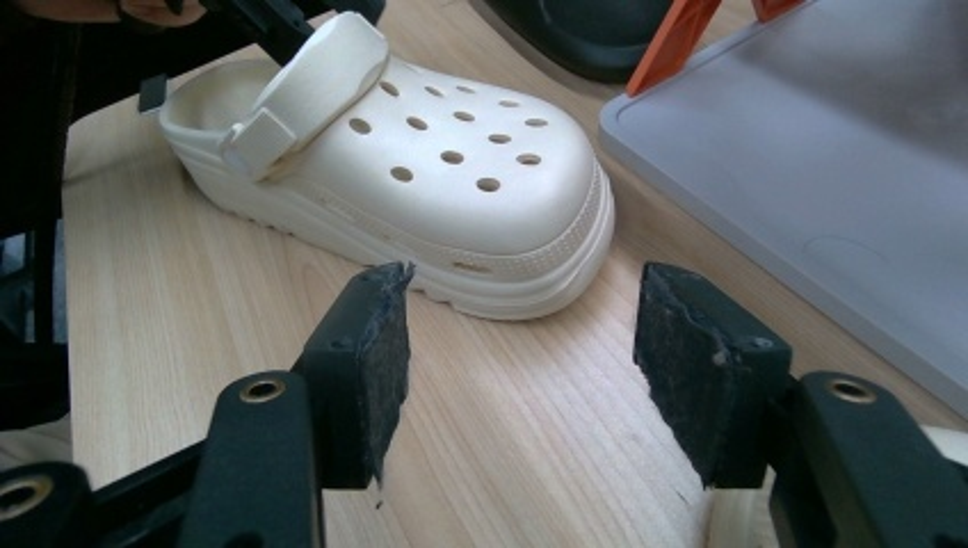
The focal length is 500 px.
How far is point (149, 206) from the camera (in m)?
0.314
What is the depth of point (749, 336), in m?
0.072
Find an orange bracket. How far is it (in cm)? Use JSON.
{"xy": [676, 42], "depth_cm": 27.5}
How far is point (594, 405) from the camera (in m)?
0.197
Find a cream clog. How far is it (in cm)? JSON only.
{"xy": [393, 160], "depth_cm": 19.7}
